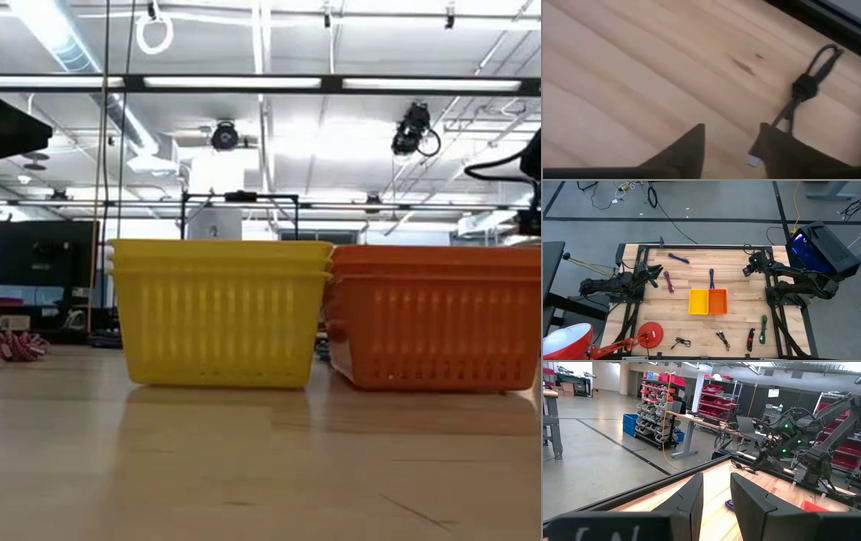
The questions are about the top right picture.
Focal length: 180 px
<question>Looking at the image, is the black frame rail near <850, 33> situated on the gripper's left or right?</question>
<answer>right</answer>
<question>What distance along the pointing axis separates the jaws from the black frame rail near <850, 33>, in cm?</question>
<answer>roughly 9 centimetres</answer>
